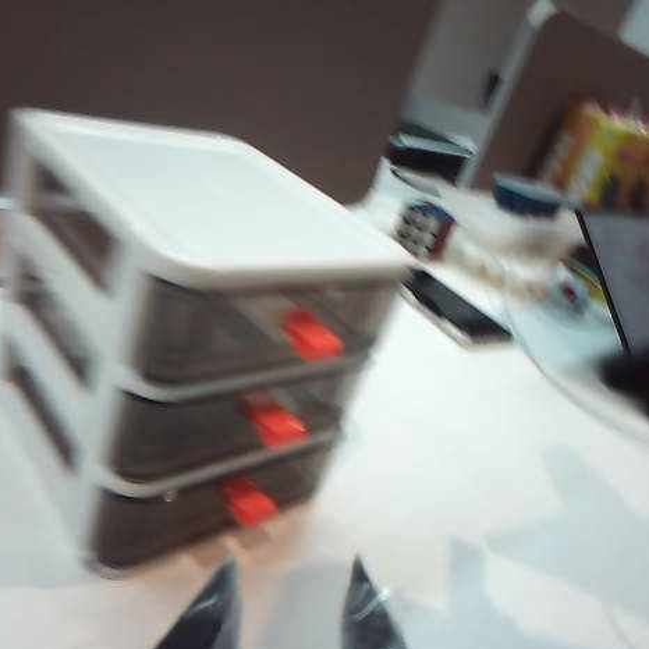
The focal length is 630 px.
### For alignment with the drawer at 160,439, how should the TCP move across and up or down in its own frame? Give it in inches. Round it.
left by 3, down by 3

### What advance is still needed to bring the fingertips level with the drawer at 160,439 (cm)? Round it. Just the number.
14

